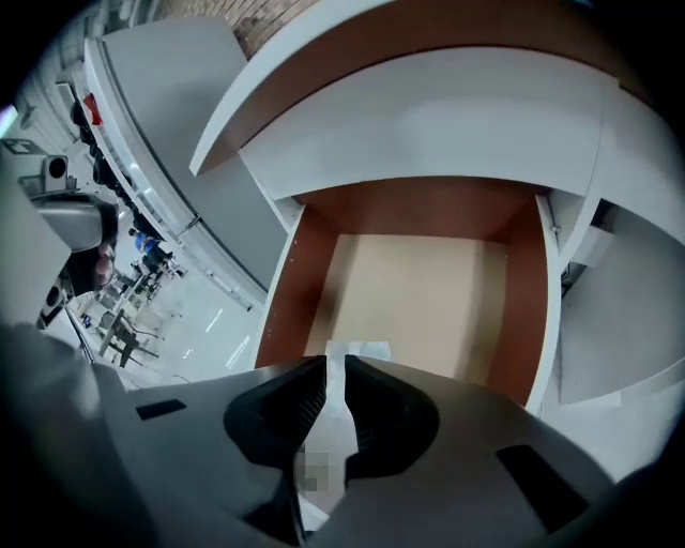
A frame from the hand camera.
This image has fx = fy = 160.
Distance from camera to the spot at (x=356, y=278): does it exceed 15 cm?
yes
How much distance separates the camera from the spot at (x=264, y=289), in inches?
24.7 in
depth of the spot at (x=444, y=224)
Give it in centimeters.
18.2 cm
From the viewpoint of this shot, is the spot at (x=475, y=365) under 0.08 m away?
no
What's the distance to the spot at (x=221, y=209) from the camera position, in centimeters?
42.8 cm
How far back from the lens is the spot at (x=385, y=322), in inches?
8.5 in
